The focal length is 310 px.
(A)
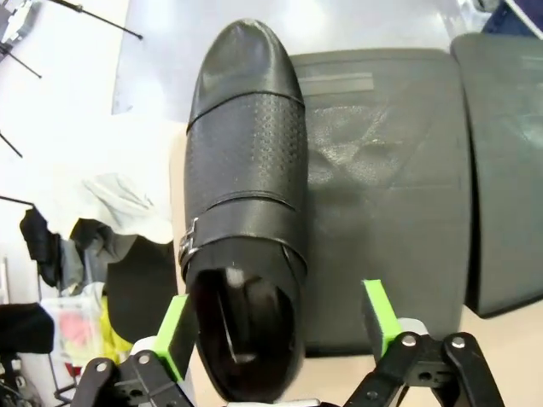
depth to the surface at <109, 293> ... 0.909 m
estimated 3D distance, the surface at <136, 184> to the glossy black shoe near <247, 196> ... 0.540 m
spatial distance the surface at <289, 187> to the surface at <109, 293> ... 0.968 m
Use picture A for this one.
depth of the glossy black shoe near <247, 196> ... 0.165 m
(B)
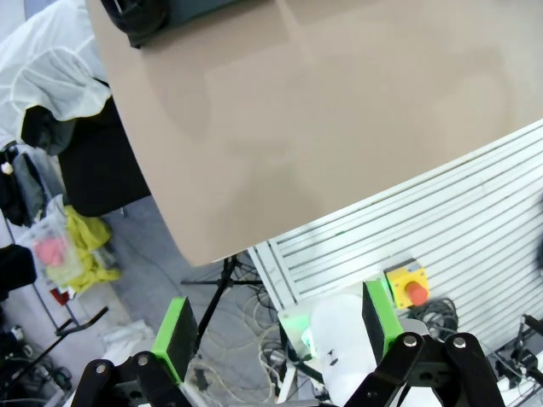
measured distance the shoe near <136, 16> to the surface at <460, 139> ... 0.499 m
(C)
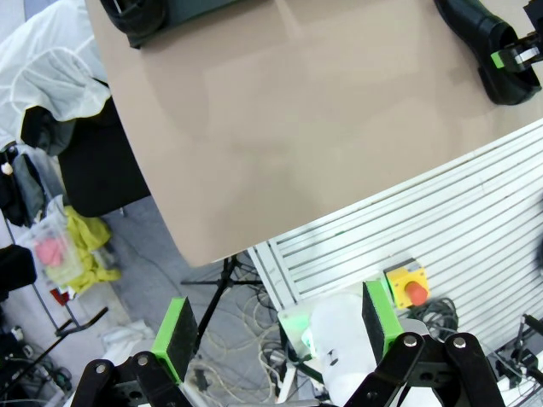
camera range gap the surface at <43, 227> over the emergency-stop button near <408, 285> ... 0.700 m
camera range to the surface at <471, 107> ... 0.423 m
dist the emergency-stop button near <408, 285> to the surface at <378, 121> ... 0.325 m
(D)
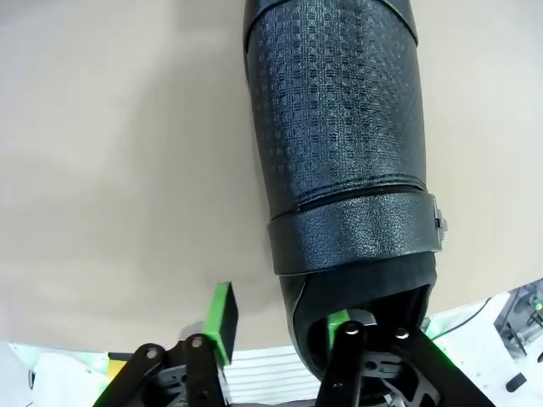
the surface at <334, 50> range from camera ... 0.103 m
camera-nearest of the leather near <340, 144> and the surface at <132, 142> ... the leather near <340, 144>
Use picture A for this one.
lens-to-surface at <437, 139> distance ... 0.211 m
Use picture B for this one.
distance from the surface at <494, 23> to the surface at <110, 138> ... 1.120 m
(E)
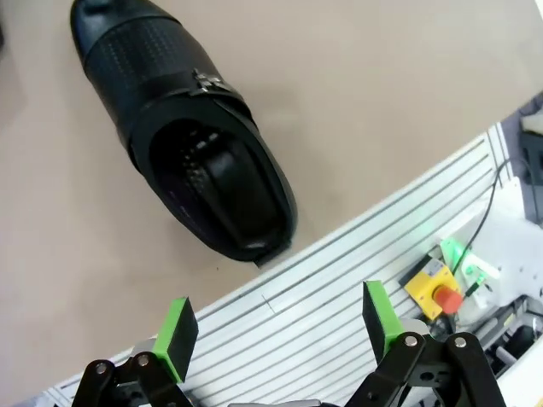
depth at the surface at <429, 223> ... 0.474 m
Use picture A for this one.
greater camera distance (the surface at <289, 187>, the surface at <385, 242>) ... the surface at <385, 242>
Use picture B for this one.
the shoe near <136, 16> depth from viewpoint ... 0.291 m
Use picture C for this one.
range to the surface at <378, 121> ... 0.435 m
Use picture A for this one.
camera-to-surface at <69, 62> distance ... 1.675 m
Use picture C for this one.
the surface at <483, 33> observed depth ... 0.336 m
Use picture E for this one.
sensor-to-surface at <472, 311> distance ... 0.524 m
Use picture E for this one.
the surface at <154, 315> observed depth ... 0.282 m
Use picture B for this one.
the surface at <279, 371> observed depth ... 1.474 m
